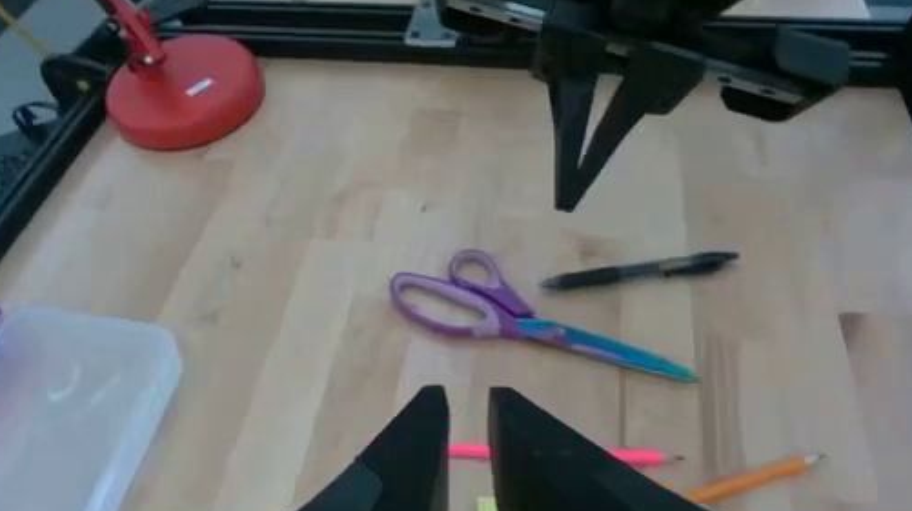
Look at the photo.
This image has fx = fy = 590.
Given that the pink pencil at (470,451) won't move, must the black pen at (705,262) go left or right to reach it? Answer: Left
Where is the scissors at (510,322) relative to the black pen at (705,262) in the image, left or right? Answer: Left
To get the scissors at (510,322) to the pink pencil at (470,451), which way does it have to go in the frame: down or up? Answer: Down
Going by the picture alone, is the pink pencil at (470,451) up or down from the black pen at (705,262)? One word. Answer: Down
